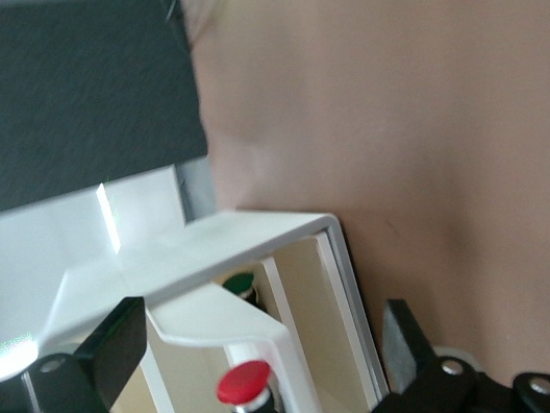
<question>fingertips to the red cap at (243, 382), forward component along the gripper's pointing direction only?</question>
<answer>3.9 in</answer>
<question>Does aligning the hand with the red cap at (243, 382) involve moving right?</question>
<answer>No</answer>
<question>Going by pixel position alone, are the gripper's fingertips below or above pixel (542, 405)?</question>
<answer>Above</answer>
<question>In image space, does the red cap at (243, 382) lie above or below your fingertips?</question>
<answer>Below</answer>
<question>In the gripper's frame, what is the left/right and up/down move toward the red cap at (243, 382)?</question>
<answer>Left: 0.8 in, down: 3.6 in</answer>
